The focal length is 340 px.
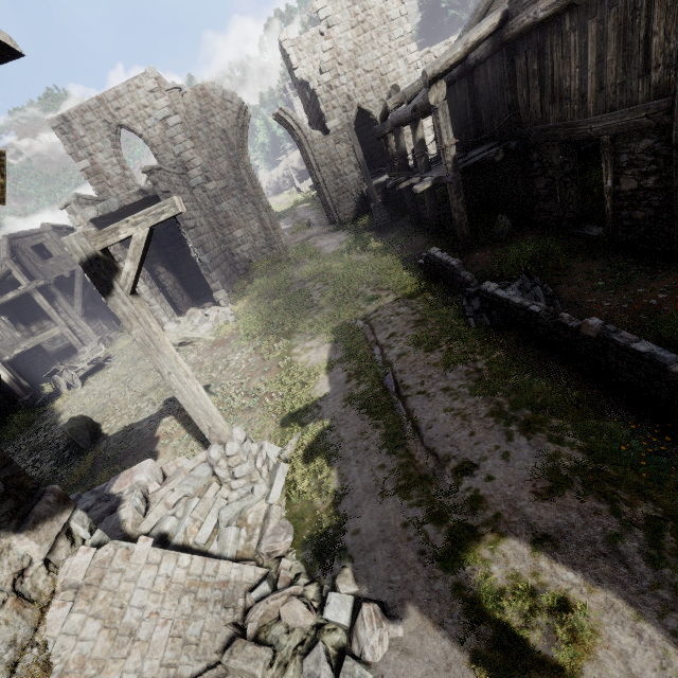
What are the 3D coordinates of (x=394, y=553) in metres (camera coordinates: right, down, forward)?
(0.68, 2.63, 4.15)

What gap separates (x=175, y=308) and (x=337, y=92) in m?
15.7

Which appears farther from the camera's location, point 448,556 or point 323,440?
point 323,440

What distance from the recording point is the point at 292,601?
154 inches

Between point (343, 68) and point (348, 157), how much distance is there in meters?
4.27

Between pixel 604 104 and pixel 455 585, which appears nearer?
pixel 455 585

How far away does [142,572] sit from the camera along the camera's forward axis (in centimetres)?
389

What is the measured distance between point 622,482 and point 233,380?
8.75m

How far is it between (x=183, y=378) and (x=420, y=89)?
11.5m

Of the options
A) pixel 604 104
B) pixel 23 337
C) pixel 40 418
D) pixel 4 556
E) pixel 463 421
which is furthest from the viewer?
pixel 23 337

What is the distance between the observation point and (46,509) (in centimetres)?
372

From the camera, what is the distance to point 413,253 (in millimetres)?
12602

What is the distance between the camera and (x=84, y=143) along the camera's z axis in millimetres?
17516

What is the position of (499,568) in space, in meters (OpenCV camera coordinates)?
(1.72, 2.46, 3.64)

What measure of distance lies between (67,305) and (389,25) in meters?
25.3

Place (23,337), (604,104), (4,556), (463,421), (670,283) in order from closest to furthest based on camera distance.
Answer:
(4,556), (463,421), (670,283), (604,104), (23,337)

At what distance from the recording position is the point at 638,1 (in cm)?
579

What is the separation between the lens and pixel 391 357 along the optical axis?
7.66 meters

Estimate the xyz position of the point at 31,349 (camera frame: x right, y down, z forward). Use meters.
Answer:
(-18.72, 0.61, 20.62)

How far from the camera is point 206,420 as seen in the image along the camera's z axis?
5.34 m

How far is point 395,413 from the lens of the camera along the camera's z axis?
6.11 meters

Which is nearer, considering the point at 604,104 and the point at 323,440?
the point at 323,440

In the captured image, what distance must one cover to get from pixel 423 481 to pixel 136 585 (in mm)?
3699
